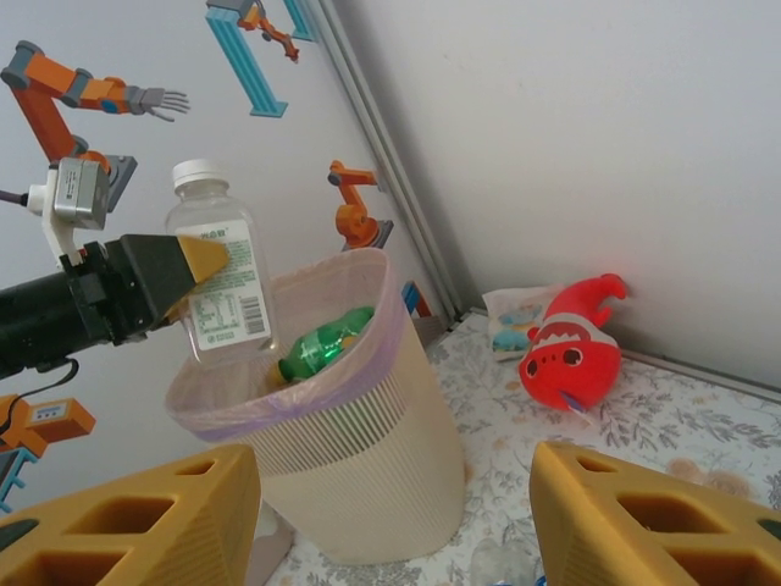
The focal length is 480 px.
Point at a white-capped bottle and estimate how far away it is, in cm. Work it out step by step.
Pixel: (228, 320)
Edge pixels: (201, 159), (236, 360)
Span in pixels = √((236 - 201)² + (360 - 159)²) = 204 px
Physical span ≈ 15.8 cm
Distance from the camera = focal length × physical span / span in pixels = 480 × 15.8 / 204 = 37.2 cm
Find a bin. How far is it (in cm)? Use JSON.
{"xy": [359, 454], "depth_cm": 45.6}
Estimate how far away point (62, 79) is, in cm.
56.5
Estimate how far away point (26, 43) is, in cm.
54.1
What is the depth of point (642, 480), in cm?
7.4
